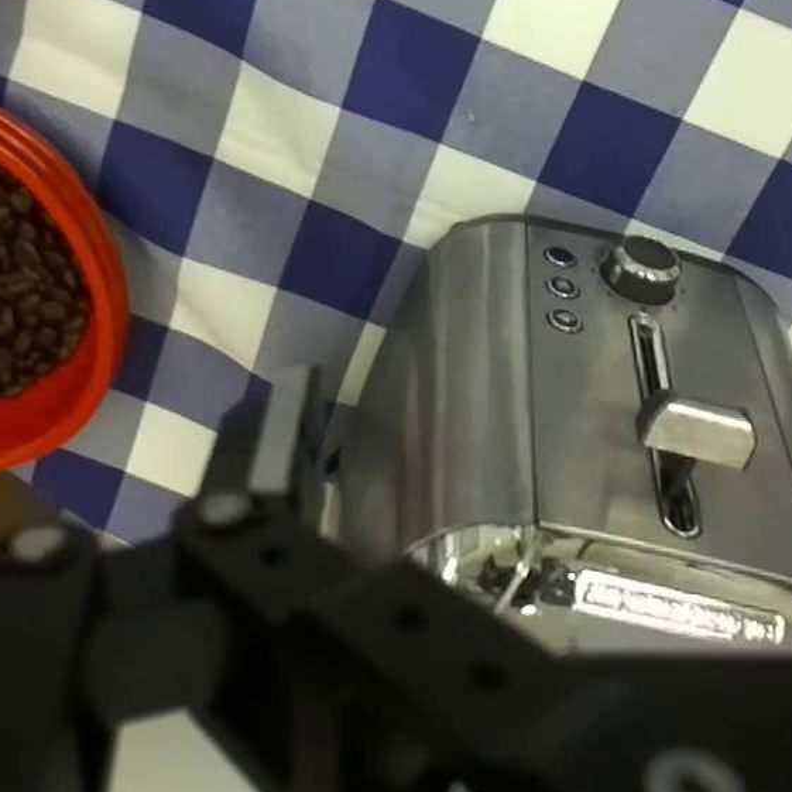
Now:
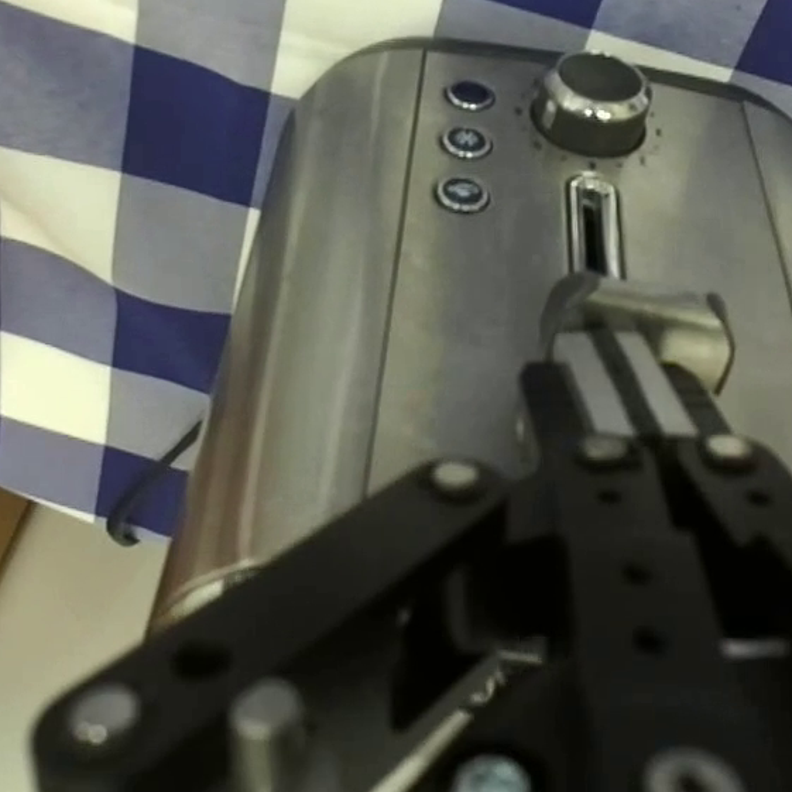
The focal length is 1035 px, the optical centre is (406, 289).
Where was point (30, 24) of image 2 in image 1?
[237, 178]
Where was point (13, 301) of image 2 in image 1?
[164, 379]
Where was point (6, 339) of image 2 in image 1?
[149, 409]
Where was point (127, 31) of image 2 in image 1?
[307, 190]
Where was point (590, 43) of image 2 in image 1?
[630, 227]
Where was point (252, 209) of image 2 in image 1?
[370, 323]
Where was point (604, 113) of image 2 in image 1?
[652, 276]
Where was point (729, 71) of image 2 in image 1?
[721, 254]
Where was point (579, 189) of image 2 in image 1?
[637, 324]
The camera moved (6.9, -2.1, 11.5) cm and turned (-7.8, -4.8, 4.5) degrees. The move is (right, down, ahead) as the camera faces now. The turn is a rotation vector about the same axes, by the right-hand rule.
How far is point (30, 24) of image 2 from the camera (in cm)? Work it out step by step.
Same point in image 1: (237, 178)
Lens distortion: small
Corrected for the turn = (237, 178) rotated by (7.8, 4.8, -4.5) degrees = (308, 45)
Disparity in x = 308 - 30 = 278 px
Pixels from centre = 308 - 406 = -98 px
Depth = (focal length * move right - pixels from centre * move ahead) / disparity = (1035 * 6.9 - (-98) * 11.5) / 278 = (7141.5 - (-1127)) / 278 = 8268.5 / 278 = 29.7 cm
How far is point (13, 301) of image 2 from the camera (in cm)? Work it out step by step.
Same point in image 1: (164, 379)
Lens distortion: small
Corrected for the turn = (164, 379) rotated by (7.8, 4.8, -4.5) degrees = (257, 253)
Disparity in x = 257 - 13 = 244 px
Pixels from centre = 257 - 406 = -149 px
Depth = (focal length * move right - pixels from centre * move ahead) / disparity = (1035 * 6.9 - (-149) * 11.5) / 244 = (7141.5 - (-1713.5)) / 244 = 8855 / 244 = 36.3 cm
